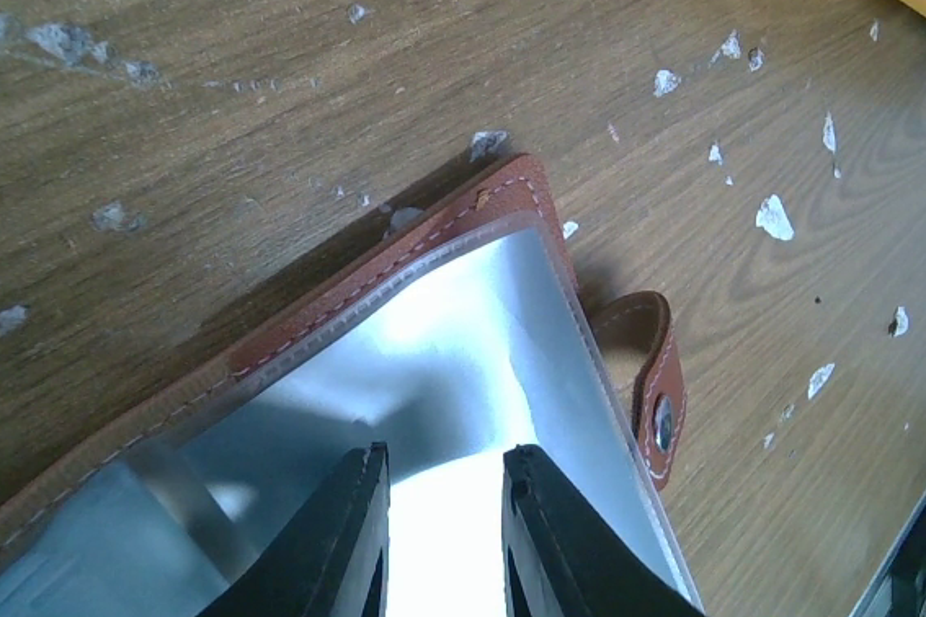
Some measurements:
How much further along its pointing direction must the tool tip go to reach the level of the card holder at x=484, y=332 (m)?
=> 0.014 m.
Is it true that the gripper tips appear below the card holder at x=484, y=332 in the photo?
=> Yes.
